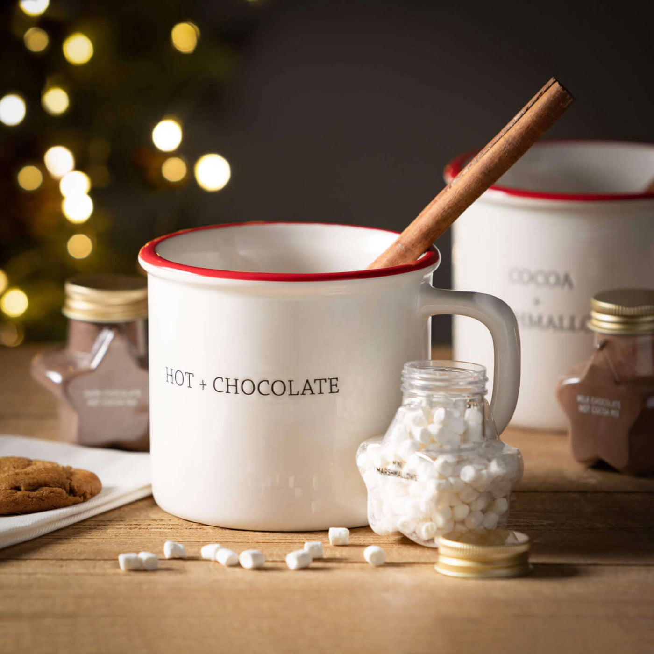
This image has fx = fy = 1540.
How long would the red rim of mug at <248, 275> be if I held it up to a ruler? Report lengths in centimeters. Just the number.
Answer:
9.9
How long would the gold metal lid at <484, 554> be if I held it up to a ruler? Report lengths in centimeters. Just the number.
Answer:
2.9
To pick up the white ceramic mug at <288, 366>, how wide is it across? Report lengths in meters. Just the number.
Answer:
0.114
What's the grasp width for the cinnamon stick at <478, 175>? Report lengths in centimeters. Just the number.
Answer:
1.0
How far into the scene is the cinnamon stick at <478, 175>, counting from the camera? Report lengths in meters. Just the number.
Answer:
0.520
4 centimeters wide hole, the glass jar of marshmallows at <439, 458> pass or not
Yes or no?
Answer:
no
